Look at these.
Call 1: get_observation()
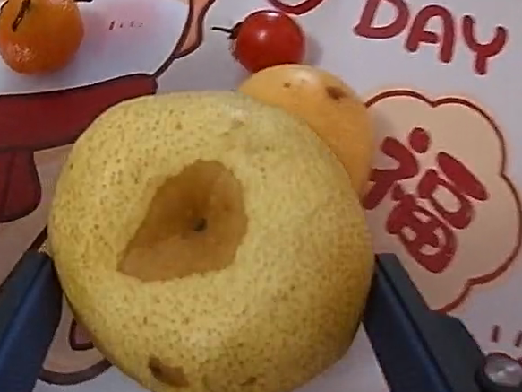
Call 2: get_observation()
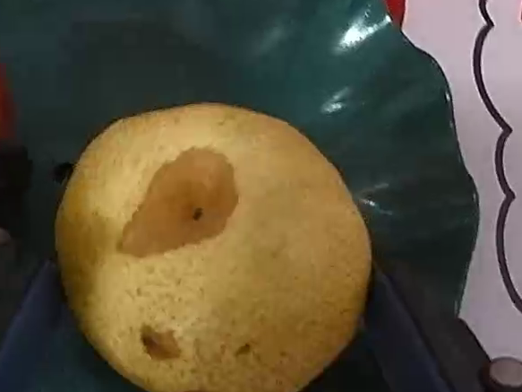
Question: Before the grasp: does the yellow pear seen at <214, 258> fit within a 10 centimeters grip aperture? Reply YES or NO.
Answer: YES

